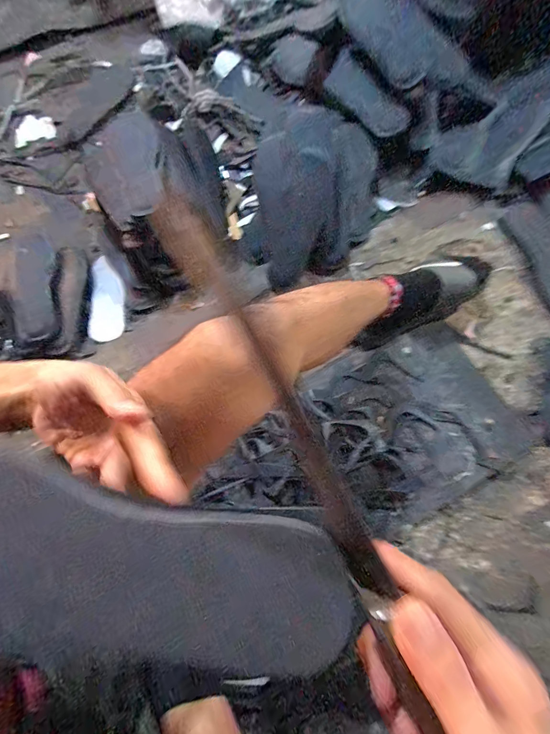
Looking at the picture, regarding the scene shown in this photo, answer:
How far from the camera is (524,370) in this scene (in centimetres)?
60.5

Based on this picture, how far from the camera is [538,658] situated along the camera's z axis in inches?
19.58

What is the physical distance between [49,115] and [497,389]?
1187 millimetres

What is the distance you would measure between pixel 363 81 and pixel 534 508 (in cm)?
85.0

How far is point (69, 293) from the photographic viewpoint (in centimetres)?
71.7

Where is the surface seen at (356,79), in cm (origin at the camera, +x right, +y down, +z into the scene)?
(16.5, -58.1, 68.9)

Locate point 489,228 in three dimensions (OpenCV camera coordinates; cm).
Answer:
(42.4, -27.3, 67.3)

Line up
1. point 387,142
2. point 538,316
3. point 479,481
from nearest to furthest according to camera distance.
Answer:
point 479,481 → point 538,316 → point 387,142

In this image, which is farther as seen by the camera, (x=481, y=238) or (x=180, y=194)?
(x=180, y=194)

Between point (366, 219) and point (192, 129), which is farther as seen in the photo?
point (192, 129)

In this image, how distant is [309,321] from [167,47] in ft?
3.192

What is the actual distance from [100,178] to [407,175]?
682 mm

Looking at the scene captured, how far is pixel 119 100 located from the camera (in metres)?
0.879

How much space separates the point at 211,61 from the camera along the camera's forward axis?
79.5 cm

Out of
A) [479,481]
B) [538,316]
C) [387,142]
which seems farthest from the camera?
[387,142]

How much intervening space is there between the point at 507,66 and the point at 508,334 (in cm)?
52.4

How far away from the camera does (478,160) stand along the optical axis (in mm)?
692

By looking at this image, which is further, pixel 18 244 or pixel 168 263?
pixel 18 244

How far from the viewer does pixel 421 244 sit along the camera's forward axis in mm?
666

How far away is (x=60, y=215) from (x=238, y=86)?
1.658 ft

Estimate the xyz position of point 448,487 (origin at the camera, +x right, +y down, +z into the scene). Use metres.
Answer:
(0.280, 0.195, 0.550)

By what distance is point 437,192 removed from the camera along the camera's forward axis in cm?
70.5

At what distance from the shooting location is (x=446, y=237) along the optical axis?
670 millimetres
